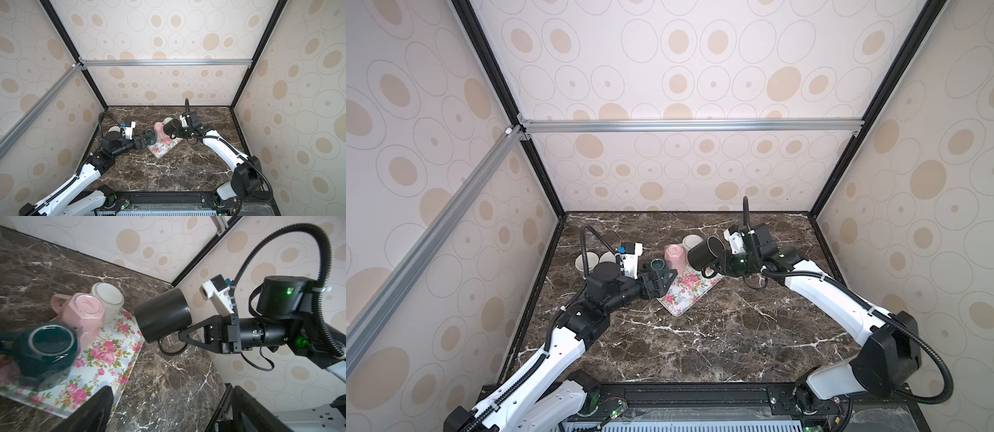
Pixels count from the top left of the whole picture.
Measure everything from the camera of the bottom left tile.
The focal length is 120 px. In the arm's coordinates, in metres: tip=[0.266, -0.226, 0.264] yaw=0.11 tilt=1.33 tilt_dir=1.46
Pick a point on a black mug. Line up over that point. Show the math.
Black mug: pixel (161, 314)
Spot straight below the gripper: (80, 428)
Error right in the image ≈ 0.016 m
Error up in the image ≈ 0.136 m
Image right, in the arm's axes = (cos(yaw), sin(yaw)) = (cos(0.11), sin(0.11)) = (0.994, 0.110)
Image up, in the arm's axes = (-sin(yaw), cos(yaw)) = (-0.110, 0.994)
Move = error right × image right + error up × image up = 0.016 × (0.994, 0.110) + 0.136 × (-0.110, 0.994) = (0.001, 0.137) m
Target = tip + move = (0.266, -0.226) + (0.001, 0.137) = (0.267, -0.089) m
Length of the move = √(0.001² + 0.137²) = 0.137 m
Lined up before the move (within 0.02 m)? 0.137 ≥ 0.02, so no
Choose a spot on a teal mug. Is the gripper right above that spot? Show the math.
Teal mug: pixel (46, 351)
Spot straight below the gripper: (80, 428)
Error right in the image ≈ -0.100 m
Error up in the image ≈ 0.061 m
Image right, in the arm's axes = (cos(yaw), sin(yaw)) = (cos(0.11), sin(0.11)) = (0.994, 0.110)
Image up, in the arm's axes = (-sin(yaw), cos(yaw)) = (-0.110, 0.994)
Move = error right × image right + error up × image up = -0.100 × (0.994, 0.110) + 0.061 × (-0.110, 0.994) = (-0.106, 0.050) m
Target = tip + move = (0.266, -0.226) + (-0.106, 0.050) = (0.160, -0.176) m
Length of the move = √((-0.106)² + 0.050²) = 0.117 m
Lined up (within 0.02 m)? 0.117 ≥ 0.02, so no
